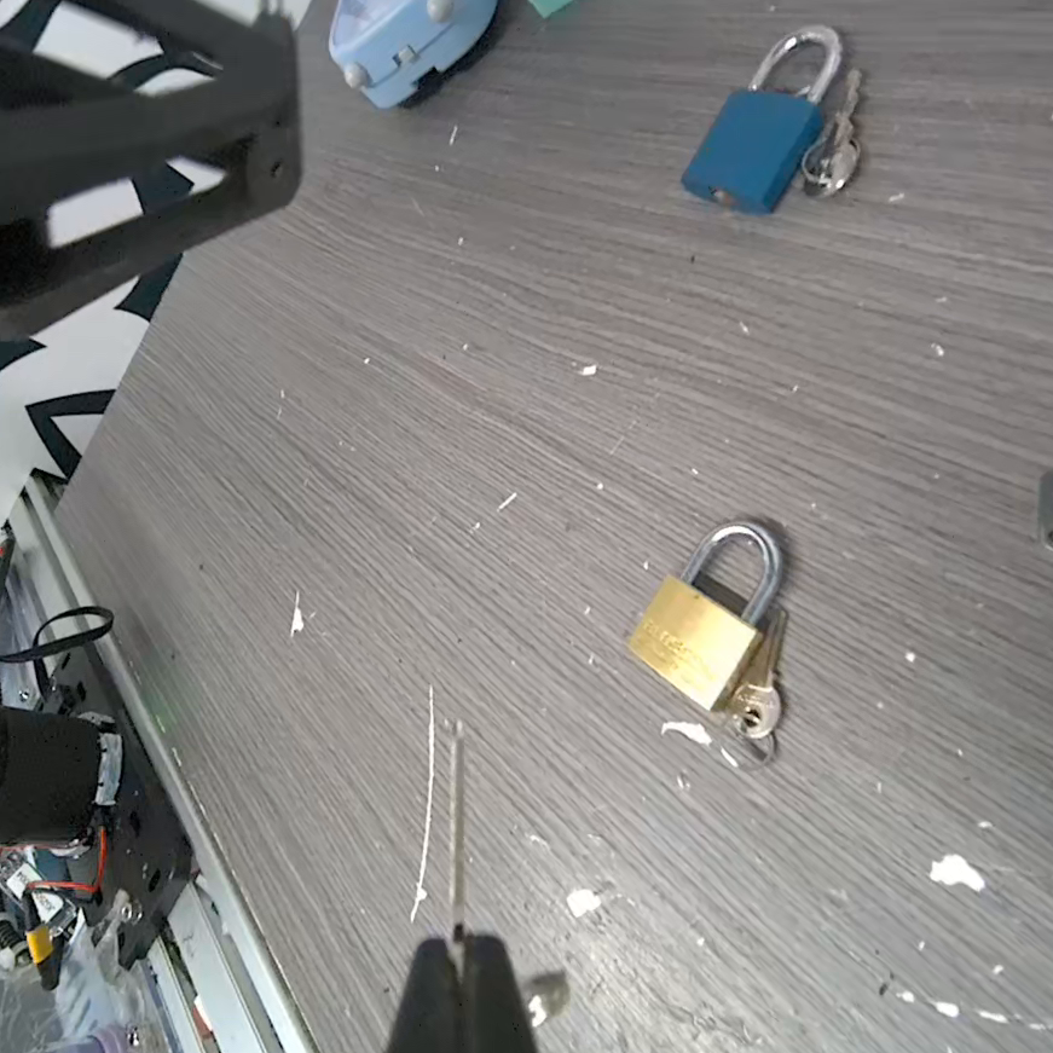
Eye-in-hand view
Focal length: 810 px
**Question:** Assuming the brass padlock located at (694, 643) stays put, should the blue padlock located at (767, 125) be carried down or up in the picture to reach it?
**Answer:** down

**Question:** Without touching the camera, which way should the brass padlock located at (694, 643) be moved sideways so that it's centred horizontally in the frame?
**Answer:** left

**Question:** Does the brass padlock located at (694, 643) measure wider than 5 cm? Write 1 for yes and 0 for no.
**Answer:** 0

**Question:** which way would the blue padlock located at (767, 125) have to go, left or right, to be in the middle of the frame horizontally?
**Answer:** left

